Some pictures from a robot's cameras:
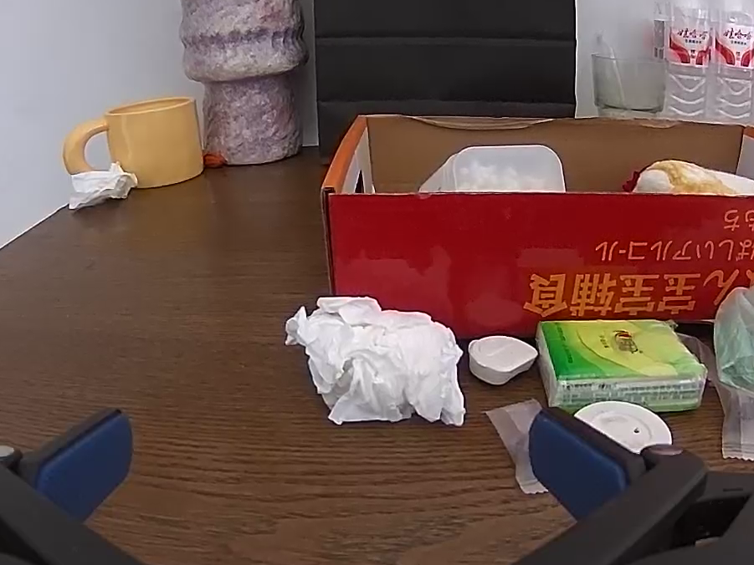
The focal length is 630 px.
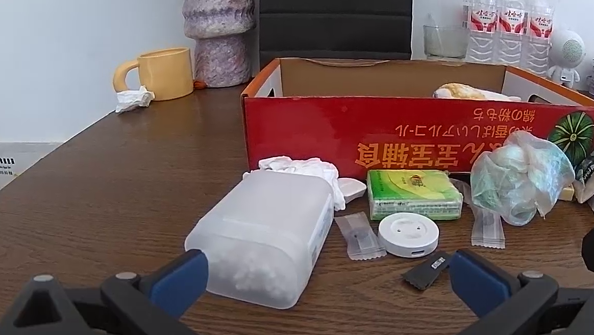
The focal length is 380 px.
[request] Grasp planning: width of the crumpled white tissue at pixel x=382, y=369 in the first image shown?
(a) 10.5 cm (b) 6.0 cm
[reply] b
